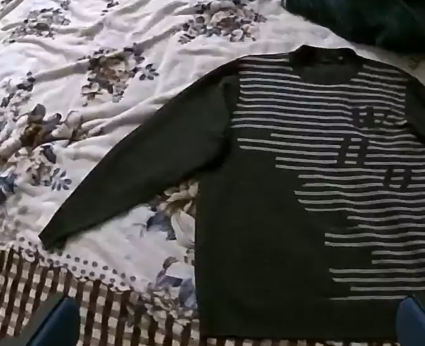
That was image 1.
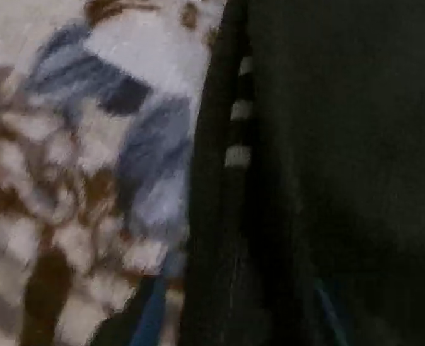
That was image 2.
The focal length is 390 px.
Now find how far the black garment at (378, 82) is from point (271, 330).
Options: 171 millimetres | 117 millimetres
117 millimetres
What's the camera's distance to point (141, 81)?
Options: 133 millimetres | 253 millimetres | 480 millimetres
133 millimetres
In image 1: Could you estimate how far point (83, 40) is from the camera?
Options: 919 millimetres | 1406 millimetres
919 millimetres
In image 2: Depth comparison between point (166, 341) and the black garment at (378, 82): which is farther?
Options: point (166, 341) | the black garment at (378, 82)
the black garment at (378, 82)
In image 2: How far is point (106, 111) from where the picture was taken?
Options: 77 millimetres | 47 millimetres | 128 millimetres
128 millimetres
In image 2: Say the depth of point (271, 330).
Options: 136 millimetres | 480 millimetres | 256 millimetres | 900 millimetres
136 millimetres
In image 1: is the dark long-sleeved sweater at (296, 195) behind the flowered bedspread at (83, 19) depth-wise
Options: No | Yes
No
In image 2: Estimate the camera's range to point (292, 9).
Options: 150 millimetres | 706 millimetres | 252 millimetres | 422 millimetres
150 millimetres
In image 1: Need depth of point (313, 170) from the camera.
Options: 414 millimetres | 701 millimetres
701 millimetres
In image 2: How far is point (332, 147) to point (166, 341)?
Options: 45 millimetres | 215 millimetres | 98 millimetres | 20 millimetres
98 millimetres
